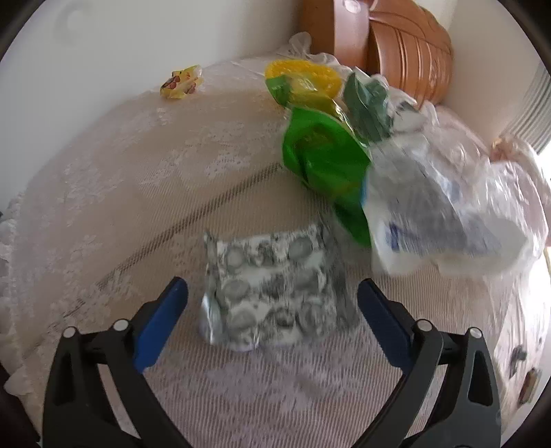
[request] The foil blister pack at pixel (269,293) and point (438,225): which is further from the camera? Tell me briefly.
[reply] I'd go with the foil blister pack at pixel (269,293).
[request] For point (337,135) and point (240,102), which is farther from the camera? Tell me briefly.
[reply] Point (240,102) lies farther out.
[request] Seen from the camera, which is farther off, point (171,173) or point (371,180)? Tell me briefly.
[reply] Point (171,173) sits farther back.
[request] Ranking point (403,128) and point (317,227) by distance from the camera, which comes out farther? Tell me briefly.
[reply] Point (403,128) is farther.
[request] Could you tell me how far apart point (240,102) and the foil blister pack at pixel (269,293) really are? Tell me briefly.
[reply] Somewhere around 21.5 cm.
